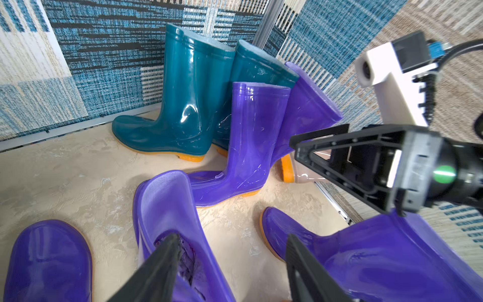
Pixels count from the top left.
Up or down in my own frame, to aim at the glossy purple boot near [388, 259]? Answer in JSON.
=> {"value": "down"}
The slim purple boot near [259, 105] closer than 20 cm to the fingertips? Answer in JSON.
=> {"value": false}
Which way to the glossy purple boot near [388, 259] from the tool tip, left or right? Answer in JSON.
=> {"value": "right"}
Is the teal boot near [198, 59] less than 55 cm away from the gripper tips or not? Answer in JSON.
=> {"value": true}
